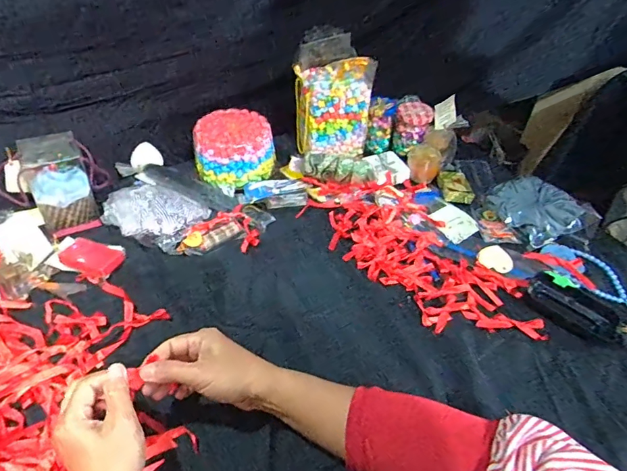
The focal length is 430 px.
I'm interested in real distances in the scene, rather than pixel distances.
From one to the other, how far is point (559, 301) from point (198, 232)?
503mm

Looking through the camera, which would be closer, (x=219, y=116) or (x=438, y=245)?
(x=438, y=245)

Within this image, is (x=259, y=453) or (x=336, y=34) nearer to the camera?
(x=259, y=453)

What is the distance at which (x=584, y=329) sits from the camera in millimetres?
546

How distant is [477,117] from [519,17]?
783 millimetres

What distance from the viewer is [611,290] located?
605mm

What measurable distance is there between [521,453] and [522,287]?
28.7 cm

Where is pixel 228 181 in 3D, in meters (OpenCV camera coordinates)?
(-0.138, -0.087, 0.708)

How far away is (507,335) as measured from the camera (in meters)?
0.535

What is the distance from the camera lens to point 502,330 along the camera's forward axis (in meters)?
0.540

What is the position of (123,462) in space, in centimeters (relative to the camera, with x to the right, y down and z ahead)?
(-15.3, 18.3, 35.5)

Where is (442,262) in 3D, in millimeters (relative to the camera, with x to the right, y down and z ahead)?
(183, 39, 612)

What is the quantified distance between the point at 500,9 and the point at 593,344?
124.2cm

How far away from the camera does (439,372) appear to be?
49.6cm

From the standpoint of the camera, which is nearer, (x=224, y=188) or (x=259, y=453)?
(x=259, y=453)

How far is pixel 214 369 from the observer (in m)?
0.409

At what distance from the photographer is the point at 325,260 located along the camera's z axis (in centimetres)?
61.4

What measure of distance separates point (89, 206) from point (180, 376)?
35.1cm

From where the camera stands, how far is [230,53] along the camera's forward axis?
78.7 cm

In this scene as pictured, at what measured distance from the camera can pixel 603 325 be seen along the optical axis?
549mm

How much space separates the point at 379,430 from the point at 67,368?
334mm

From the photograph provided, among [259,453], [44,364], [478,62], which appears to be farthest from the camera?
[478,62]

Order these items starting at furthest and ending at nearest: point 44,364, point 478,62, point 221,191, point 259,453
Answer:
point 478,62 → point 221,191 → point 44,364 → point 259,453
